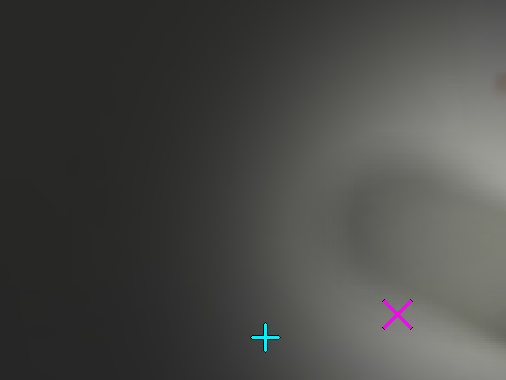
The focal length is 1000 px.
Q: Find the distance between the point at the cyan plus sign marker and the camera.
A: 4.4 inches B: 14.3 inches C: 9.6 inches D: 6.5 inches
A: B
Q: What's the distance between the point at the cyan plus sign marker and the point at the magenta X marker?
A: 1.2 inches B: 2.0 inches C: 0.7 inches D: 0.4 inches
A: B
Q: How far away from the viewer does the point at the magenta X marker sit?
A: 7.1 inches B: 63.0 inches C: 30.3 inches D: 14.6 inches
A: D
